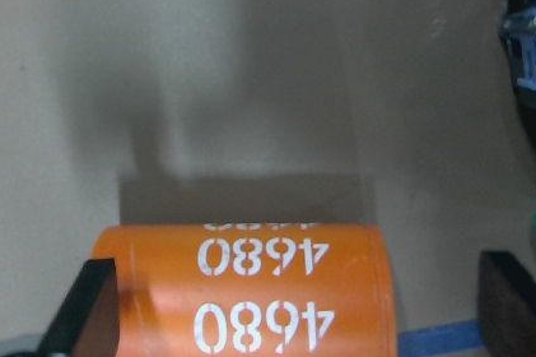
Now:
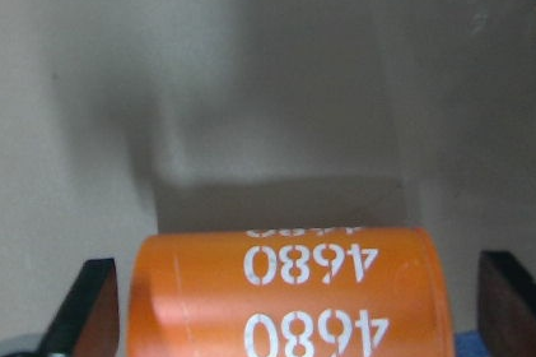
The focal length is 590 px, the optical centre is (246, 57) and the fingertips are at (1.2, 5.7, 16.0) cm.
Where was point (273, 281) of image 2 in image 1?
[225, 272]
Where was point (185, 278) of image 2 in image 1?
[140, 267]
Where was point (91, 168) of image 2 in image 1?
[57, 159]
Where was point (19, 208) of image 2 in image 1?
out of view
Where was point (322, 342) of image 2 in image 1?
[270, 332]
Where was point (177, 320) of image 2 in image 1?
[130, 308]
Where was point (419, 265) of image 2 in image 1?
[367, 261]
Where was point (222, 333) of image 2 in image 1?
[173, 321]
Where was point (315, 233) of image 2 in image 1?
[270, 228]
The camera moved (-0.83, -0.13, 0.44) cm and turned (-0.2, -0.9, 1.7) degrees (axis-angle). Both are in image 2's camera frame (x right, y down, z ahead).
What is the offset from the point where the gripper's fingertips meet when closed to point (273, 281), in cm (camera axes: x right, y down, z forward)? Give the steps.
In image 1: (225, 272)
Lens distortion: small
Corrected for the turn = (225, 272) rotated by (0.2, 0.9, -1.7) degrees = (241, 270)
Parallax in x = 241 - 273 = -32 px
Pixels from centre = 241 - 246 = -5 px
Depth = (focal length * move right - pixels from centre * move ahead) / parallax = (590 * (-0.83) - (-5) * 0.44) / (-32) = (-489.7 - (-2.2)) / (-32) = -487.5 / (-32) = 15.2 cm
Right of the camera = (x - centre x) * depth / focal length = (273 - 246) * 15.2 / 590 = 0.7 cm
Down from the camera = (y - centre y) * depth / focal length = (281 - 57) * 15.2 / 590 = 5.8 cm
Offset = (right, down, depth) - fingertips = (0.7, 5.8, 15.2) - (1.2, 5.7, 16.0) = (-0.5, 0.1, -0.8) cm
Would the fingertips close on that exact spot? yes
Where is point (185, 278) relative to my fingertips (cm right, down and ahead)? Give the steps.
In image 1: (140, 267)
Lens distortion: small
Corrected for the turn = (140, 267) rotated by (0.2, 0.9, -1.7) degrees = (156, 267)
Parallax in x = 156 - 185 = -29 px
Pixels from centre = 156 - 246 = -90 px
Depth = (focal length * move right - pixels from centre * move ahead) / parallax = (590 * (-0.83) - (-90) * 0.44) / (-29) = (-489.7 - (-39.6)) / (-29) = -450.1 / (-29) = 15.5 cm
Right of the camera = (x - centre x) * depth / focal length = (185 - 246) * 15.5 / 590 = -1.6 cm
Down from the camera = (y - centre y) * depth / focal length = (278 - 57) * 15.5 / 590 = 5.8 cm
Offset = (right, down, depth) - fingertips = (-1.6, 5.8, 15.5) - (1.2, 5.7, 16.0) = (-2.8, 0.1, -0.5) cm
Would the fingertips close on that exact spot? maybe
